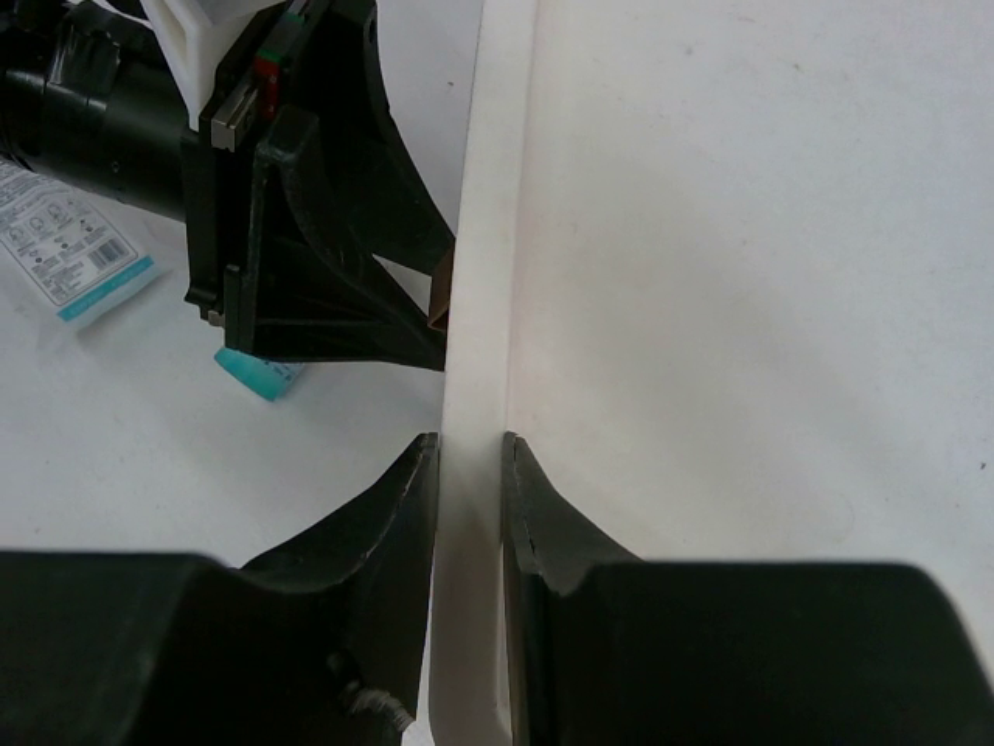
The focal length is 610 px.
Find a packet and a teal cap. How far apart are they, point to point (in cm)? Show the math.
Packet: pixel (62, 249), depth: about 35.9 cm
Teal cap: pixel (257, 373), depth: about 35.3 cm
Offset in the image plane: about 14.1 cm
Depth offset = 35.9 - 35.3 = 0.6 cm
Total distance = sqrt(offset in the image plane^2 + depth offset^2) = sqrt(14.1^2 + 0.6^2) = 14.1 cm
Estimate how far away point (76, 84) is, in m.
0.178
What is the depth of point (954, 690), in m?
0.029
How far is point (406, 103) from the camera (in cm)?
43.6
